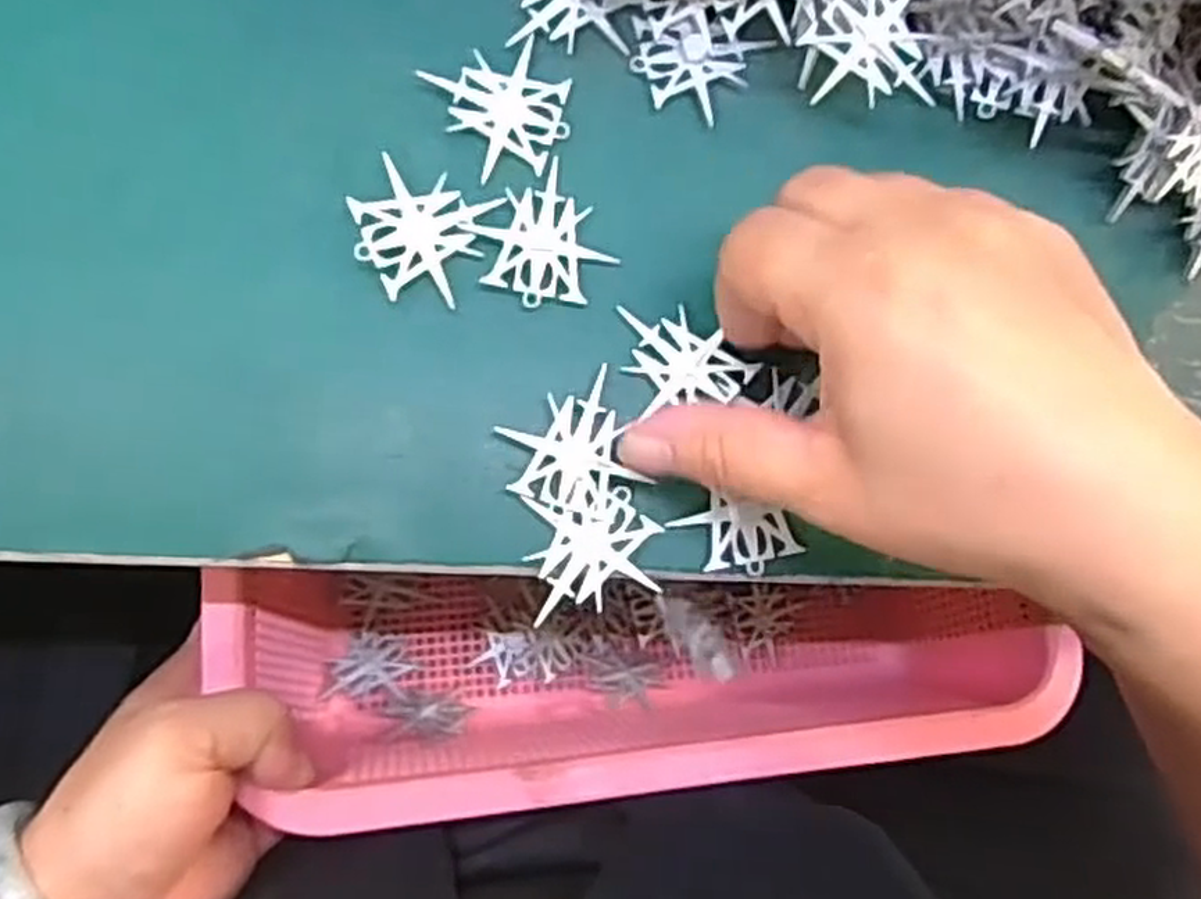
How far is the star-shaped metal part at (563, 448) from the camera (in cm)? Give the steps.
Edges: (508, 486), (620, 437)
True size ≈ 3.2 cm
Size in the image = √((620 − 508)² + (486 − 437)²) = 122 px
Focal length ≈ 1010 px
Distance = focal length × true size ÷ size in the image = 1010 × 3.2 ÷ 122 = 26.5 cm
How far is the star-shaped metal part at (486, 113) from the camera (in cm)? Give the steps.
Edges: (476, 51), (544, 172)
True size ≈ 3.8 cm
Size in the image = √((544 − 476)² + (172 − 51)²) = 139 px
Distance = focal length × true size ÷ size in the image = 1010 × 3.8 ÷ 139 = 27.6 cm
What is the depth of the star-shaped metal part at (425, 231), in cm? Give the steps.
Edges: (345, 204), (483, 257)
True size ≈ 3.8 cm
Size in the image = √((483 − 345)² + (257 − 204)²) = 148 px
Distance = focal length × true size ÷ size in the image = 1010 × 3.8 ÷ 148 = 25.9 cm
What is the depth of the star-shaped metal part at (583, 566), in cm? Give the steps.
Edges: (521, 498), (660, 592)
True size ≈ 4.3 cm
Size in the image = √((660 − 521)² + (592 − 498)²) = 168 px
Distance = focal length × true size ÷ size in the image = 1010 × 4.3 ÷ 168 = 25.9 cm
